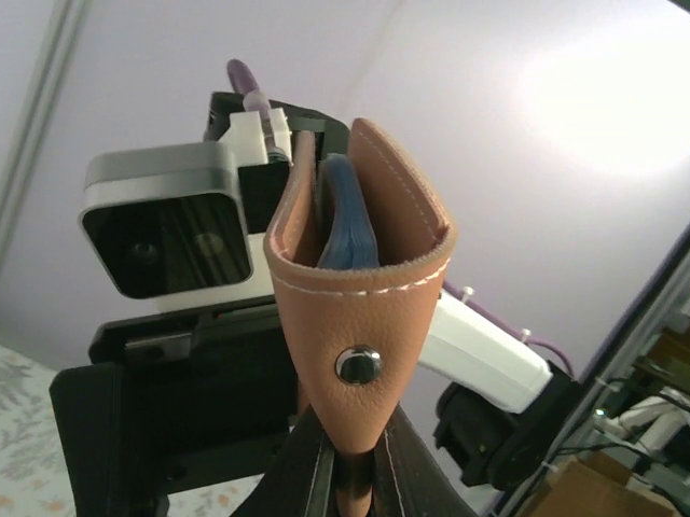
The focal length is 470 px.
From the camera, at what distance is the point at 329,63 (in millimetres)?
700

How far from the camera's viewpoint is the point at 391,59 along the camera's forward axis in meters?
0.694

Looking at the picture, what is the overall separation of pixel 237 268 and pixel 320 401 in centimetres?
8.6

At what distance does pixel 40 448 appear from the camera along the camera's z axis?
0.632 meters

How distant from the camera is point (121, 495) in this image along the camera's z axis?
124mm

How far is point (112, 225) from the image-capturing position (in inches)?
4.89

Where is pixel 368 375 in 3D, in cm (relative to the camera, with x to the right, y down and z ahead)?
(0.3, 1.7, 6.9)

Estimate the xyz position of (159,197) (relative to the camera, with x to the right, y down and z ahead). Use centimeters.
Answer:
(-4.9, -1.6, 12.2)

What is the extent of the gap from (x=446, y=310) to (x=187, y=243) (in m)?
0.210

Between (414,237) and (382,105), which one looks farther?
(382,105)

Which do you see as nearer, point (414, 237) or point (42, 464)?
point (414, 237)

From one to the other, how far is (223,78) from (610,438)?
34.70 inches

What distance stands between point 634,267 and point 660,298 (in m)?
0.062

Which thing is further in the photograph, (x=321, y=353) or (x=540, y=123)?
(x=540, y=123)

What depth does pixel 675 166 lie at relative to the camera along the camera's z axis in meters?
0.704

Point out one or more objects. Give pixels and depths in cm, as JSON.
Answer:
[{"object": "metal stud", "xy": [359, 365], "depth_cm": 6.8}, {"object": "card holder", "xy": [361, 290], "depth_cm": 6.3}]

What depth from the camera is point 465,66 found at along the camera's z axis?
2.265 feet

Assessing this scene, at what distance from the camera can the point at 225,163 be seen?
12.9 cm
